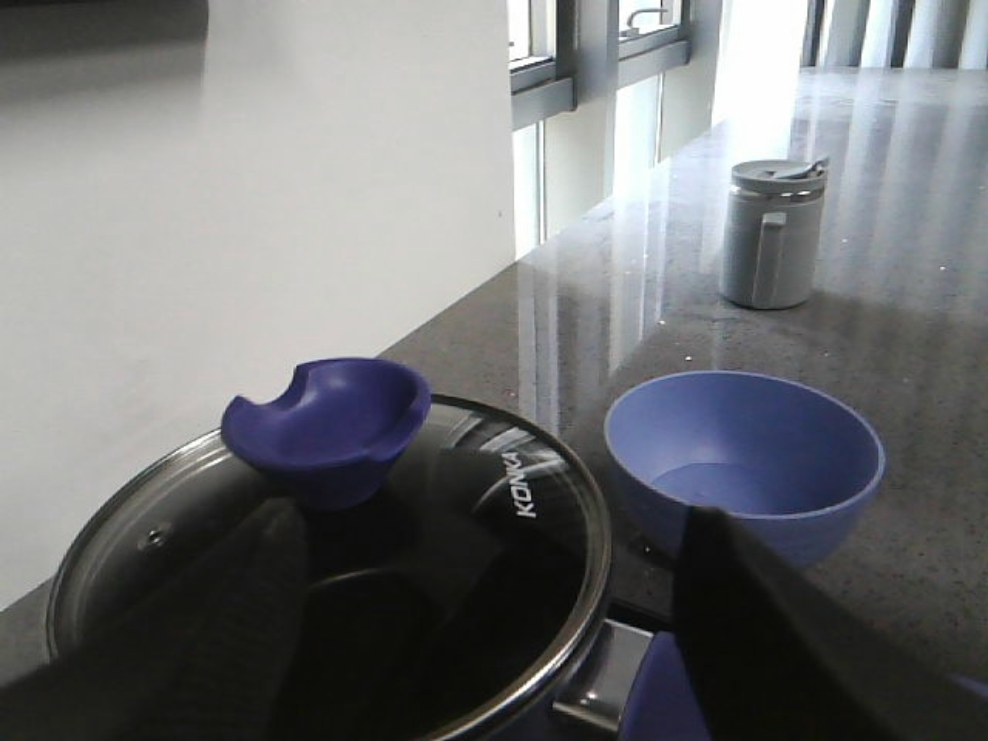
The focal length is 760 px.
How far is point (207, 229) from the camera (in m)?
0.488
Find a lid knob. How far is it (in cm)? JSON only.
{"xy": [348, 416], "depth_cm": 23.6}
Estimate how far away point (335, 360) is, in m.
0.247
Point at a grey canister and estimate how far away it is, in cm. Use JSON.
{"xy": [777, 193], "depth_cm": 68.1}
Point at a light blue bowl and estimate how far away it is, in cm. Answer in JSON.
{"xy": [766, 448], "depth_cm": 48.4}
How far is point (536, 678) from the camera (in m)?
0.188
